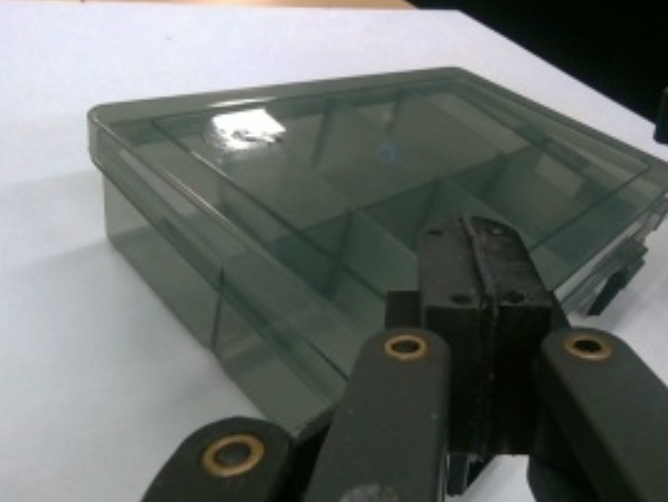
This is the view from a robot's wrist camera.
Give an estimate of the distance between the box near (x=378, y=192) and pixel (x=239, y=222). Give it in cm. Looks like 5.6 cm.
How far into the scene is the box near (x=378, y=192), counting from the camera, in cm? Approximately 18.7 cm.
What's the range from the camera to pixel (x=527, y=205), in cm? It's about 21.4 cm away.
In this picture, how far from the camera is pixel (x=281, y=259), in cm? Close to 14.6 cm.
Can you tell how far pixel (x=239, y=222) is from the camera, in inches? Pixel (x=239, y=222) sits about 5.9 in away.
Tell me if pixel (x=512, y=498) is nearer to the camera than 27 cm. Yes
